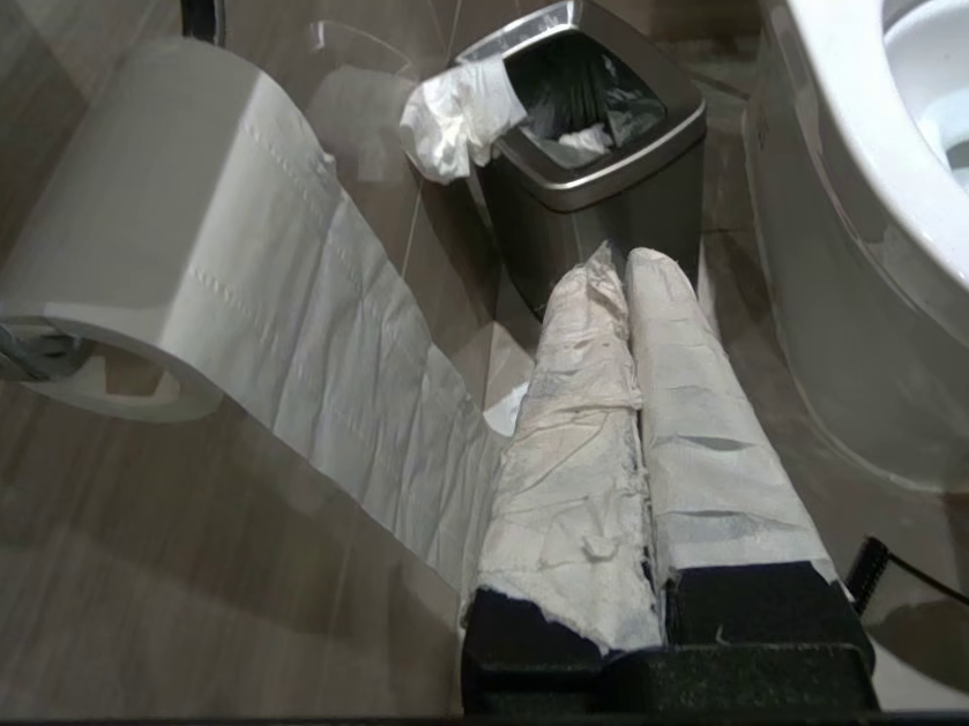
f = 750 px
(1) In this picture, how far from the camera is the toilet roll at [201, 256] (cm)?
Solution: 21.0 cm
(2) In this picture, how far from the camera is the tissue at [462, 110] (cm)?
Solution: 67.7 cm
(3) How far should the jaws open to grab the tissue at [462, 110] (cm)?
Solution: 10.8 cm
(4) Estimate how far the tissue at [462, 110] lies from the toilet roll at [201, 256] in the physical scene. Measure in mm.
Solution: 500 mm
